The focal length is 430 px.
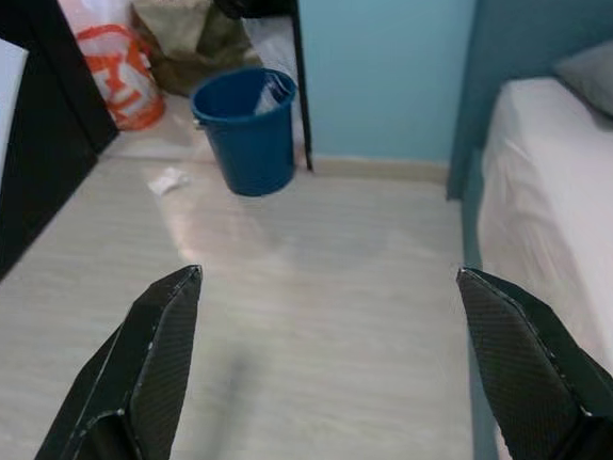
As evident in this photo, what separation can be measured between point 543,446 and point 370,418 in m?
0.803

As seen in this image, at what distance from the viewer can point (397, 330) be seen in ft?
3.047

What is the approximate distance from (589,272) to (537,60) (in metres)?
0.605

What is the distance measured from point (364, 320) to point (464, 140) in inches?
19.68

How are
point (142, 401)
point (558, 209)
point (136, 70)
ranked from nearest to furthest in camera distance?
point (142, 401) → point (558, 209) → point (136, 70)

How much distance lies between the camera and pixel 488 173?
0.835 metres

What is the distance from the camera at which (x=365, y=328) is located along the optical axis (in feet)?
3.072

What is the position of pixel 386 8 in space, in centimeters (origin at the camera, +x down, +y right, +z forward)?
(-47.5, 17.1, 94.0)

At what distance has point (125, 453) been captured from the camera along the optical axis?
7.1 cm

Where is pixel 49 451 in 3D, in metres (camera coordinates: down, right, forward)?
(0.031, -0.035, 0.060)

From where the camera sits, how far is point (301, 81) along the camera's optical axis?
112.3 centimetres

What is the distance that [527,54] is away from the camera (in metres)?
0.900

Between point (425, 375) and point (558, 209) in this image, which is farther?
point (425, 375)

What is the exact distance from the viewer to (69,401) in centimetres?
6.8

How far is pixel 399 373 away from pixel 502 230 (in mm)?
358

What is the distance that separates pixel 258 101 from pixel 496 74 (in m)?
0.650

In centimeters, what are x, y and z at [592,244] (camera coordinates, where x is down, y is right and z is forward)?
(1.7, 32.3, 50.5)

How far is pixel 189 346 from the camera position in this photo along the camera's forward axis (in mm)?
96

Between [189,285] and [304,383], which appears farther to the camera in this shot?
[304,383]

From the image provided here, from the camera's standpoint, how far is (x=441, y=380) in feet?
2.806

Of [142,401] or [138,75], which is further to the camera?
[138,75]

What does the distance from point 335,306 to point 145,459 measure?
91.9cm

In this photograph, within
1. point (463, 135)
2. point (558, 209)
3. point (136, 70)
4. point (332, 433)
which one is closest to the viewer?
point (558, 209)
